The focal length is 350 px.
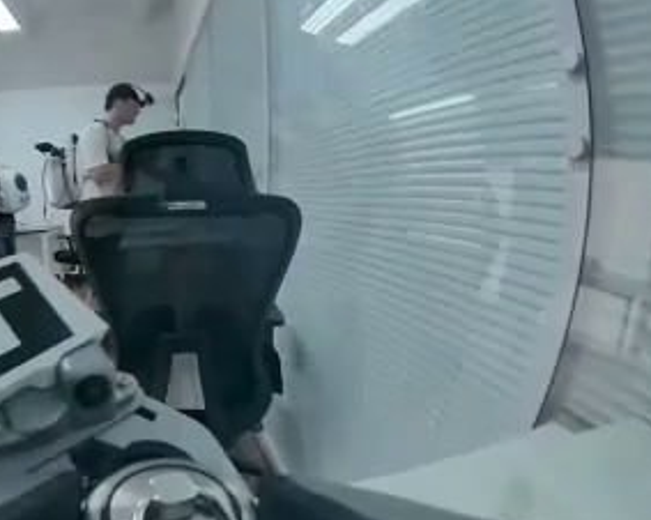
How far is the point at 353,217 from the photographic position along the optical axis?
34.11 inches

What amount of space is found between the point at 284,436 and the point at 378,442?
0.550 metres

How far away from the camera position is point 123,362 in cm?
71.5

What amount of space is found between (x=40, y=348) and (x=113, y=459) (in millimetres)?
63

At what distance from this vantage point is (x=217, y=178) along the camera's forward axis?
68.8 cm

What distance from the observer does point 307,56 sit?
3.274ft

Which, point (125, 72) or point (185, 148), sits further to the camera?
point (125, 72)

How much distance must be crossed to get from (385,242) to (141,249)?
503 millimetres

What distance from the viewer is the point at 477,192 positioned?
568mm

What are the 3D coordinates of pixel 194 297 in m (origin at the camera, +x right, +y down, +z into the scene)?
(-0.279, 0.081, 0.722)

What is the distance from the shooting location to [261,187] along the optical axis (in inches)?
54.48

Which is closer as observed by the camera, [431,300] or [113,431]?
[113,431]

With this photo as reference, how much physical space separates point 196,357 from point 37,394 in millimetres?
667

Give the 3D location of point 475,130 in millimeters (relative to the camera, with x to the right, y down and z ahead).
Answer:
(237, -196, 562)

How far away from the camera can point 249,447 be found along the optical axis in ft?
4.086

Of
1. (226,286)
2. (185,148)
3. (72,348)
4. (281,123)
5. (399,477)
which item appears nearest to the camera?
(72,348)

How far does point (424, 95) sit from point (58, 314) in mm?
680

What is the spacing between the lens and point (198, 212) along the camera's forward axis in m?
0.645

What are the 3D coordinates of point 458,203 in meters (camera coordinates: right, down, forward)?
(0.216, -0.090, 0.601)

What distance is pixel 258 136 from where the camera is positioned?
4.519 ft

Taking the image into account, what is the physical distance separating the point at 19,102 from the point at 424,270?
14.492 ft

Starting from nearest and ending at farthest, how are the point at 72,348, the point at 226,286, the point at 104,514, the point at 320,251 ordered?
the point at 104,514 → the point at 72,348 → the point at 226,286 → the point at 320,251

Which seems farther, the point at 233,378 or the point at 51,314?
the point at 233,378
